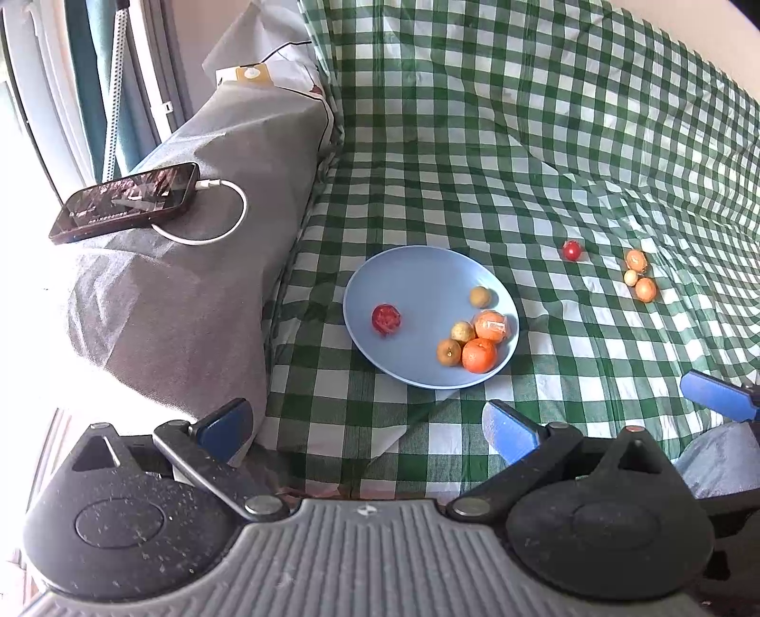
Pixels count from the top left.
**Question:** How wide is the blue plate at (428,284), so I know how far to open the claw, in inches? Round it.
**Answer:** 8

**Question:** Can you tell me which is farther away, the blue plate at (428,284) or the phone at (141,200)?
**Answer:** blue plate

**Question:** How far away from the viewer does the small red fruit at (571,249) sit, in inches? Round it.
**Answer:** 18

